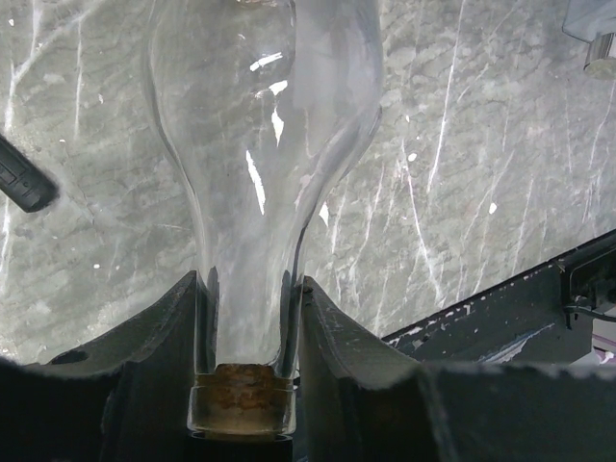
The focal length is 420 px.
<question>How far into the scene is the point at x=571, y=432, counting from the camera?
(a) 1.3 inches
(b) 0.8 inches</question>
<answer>a</answer>
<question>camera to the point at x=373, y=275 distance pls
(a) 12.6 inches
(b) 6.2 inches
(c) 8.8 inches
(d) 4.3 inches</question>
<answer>a</answer>
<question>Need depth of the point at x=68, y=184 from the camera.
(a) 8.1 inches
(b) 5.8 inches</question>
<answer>a</answer>
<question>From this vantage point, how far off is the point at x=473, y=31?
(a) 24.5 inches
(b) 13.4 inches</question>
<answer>b</answer>
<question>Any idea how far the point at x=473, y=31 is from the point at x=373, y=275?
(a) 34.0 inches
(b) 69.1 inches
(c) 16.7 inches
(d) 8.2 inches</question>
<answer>d</answer>
